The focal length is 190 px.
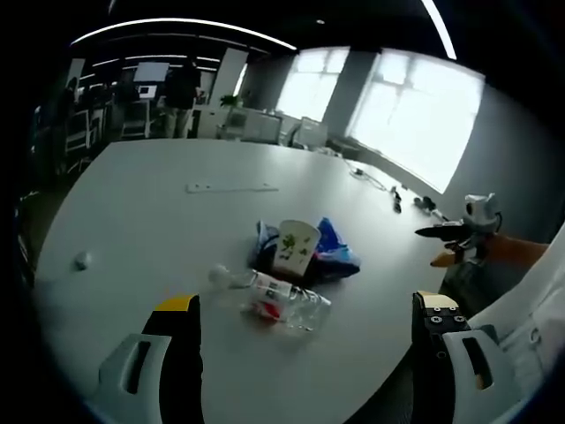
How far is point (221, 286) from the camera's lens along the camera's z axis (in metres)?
0.259

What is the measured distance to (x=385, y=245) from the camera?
21.51 inches

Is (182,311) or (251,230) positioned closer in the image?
(182,311)

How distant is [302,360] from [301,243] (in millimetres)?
181

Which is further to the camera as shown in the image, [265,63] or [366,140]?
[265,63]

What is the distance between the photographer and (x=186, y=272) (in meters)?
0.254

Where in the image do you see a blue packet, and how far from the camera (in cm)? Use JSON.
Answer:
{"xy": [335, 252], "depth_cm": 34.0}

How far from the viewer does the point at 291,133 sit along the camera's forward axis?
2.507 m

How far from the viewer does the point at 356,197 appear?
0.817 meters

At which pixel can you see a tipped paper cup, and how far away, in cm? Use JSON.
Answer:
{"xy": [294, 250], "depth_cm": 28.9}

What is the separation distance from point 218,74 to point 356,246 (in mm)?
5892

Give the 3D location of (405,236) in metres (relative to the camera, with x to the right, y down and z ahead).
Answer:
(0.413, 0.072, 0.662)

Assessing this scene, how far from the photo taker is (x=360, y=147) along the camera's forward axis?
253.3 centimetres

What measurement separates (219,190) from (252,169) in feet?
0.778

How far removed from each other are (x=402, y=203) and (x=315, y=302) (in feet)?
3.457

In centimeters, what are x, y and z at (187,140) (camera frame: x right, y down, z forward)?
(-59.9, -41.0, 79.0)

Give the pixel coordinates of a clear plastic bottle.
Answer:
[278, 300]

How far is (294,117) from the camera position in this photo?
365.0 centimetres

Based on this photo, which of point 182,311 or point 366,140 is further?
point 366,140

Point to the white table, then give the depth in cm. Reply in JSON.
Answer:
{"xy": [141, 203], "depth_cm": 32.6}

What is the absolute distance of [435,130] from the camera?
169.2cm
